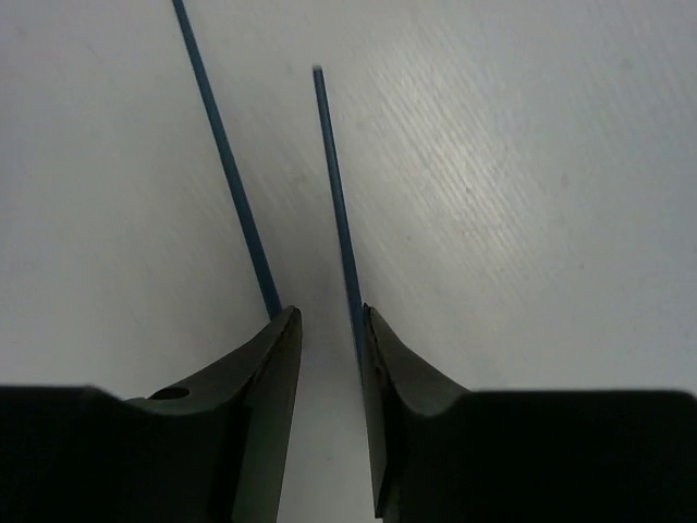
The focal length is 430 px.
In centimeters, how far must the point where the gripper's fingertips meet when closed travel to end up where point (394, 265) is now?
6.2

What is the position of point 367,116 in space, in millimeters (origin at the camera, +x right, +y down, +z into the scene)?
(8, -68, 189)

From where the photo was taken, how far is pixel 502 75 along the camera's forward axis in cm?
18.4

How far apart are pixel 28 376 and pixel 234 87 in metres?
0.184

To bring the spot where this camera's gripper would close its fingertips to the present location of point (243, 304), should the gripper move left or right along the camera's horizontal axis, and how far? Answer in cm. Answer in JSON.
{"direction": "left", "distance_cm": 4.5}

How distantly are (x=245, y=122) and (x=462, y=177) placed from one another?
0.331 ft

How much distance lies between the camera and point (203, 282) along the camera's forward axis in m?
0.207

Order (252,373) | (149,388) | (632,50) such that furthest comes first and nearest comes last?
(149,388)
(632,50)
(252,373)

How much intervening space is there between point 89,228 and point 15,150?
49 millimetres

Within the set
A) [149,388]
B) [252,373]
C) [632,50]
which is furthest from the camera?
[149,388]

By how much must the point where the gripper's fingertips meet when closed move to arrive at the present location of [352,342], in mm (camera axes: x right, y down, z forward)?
(8, 20, 60)

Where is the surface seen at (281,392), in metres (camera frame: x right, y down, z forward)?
(-0.017, 0.031, 0.105)

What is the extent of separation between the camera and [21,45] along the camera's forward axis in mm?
190

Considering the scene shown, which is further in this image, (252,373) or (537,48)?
(537,48)

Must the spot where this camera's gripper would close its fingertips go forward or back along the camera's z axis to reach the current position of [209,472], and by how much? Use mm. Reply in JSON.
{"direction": "back", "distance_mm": 92}

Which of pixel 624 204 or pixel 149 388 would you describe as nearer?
pixel 624 204

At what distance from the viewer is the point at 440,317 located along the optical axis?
8.09 inches

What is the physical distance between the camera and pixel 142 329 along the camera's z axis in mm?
214

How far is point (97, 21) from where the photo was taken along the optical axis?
0.612 feet

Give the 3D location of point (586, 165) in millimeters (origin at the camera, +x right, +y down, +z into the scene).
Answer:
(106, -46, 189)

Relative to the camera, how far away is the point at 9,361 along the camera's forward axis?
0.221 m

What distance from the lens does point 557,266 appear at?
0.651 ft

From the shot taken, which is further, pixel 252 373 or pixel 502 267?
pixel 502 267

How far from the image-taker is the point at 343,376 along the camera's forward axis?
213 millimetres

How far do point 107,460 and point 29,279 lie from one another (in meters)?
0.224

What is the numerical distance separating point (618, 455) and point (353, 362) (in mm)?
185

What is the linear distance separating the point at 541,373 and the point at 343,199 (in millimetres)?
129
